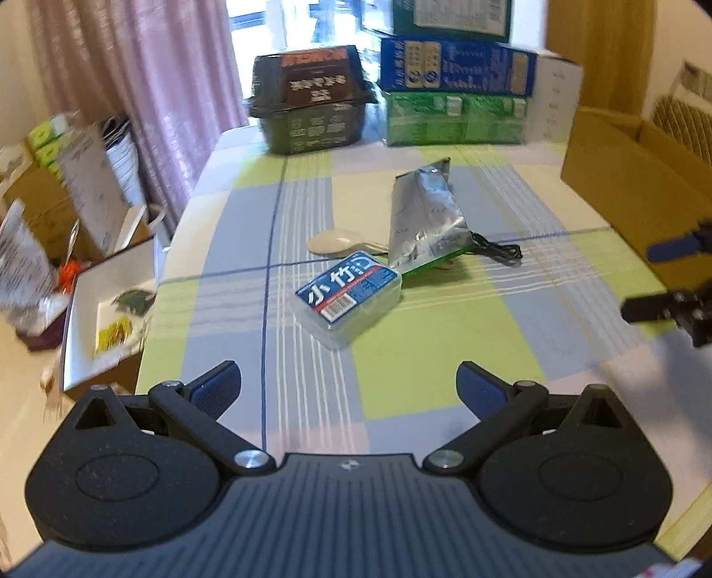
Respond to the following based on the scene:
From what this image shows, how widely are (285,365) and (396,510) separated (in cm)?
21.4

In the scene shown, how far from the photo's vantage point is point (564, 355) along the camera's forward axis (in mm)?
235

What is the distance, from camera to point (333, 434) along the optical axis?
21.0 centimetres

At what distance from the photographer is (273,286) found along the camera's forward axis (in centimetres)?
31.1

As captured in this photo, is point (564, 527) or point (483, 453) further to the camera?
point (483, 453)

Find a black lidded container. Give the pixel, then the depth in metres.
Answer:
(312, 98), 0.428 metres

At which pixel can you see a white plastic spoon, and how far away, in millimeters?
(332,242), 334 millimeters

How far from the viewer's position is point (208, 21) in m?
0.947

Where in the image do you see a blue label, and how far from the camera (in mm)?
[349, 303], 254 mm

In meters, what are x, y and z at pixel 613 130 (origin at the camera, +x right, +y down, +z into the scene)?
(0.342, -0.199, 0.295)

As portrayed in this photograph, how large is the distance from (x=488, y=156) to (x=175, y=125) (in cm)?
134.7

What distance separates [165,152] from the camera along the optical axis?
1.263 m

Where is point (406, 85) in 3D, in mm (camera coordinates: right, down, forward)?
(85, -302, 435)

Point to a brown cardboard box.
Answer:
[641,187]

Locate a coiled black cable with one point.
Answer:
(496,251)

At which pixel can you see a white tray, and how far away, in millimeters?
(89,329), 574 millimeters

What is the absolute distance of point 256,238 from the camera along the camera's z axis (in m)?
0.361

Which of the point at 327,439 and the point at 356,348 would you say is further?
the point at 356,348

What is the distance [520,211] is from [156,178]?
152.5cm

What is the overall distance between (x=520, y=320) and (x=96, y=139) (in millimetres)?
1309

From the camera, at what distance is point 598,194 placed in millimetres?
363

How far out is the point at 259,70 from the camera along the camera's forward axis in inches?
15.61

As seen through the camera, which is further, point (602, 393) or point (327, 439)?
point (327, 439)
